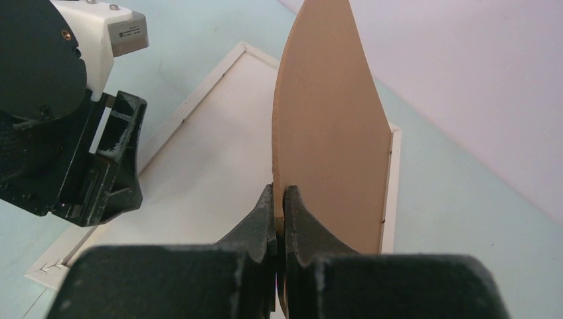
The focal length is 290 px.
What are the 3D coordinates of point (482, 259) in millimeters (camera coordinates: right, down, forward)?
(323, 162, 461)

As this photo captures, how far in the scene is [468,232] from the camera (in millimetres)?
485

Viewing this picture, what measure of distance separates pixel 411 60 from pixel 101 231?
0.61m

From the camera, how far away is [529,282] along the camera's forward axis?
1.544 feet

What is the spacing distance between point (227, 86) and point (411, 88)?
1.325 ft

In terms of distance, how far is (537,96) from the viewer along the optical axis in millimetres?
505

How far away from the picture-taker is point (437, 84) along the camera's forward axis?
0.59m

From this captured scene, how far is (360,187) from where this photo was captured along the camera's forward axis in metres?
0.34

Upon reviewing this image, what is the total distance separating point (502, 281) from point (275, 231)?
0.53m

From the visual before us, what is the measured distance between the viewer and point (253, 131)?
42.6cm

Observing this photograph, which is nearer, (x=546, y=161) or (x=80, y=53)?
(x=80, y=53)

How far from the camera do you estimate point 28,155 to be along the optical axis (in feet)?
0.55

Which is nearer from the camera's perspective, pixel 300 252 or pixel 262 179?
pixel 300 252

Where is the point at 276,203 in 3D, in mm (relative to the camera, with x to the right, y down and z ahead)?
(-3, 18, 117)

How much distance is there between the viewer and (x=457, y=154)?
0.60 m

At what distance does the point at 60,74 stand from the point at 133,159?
9.3cm

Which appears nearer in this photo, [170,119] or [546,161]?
[170,119]
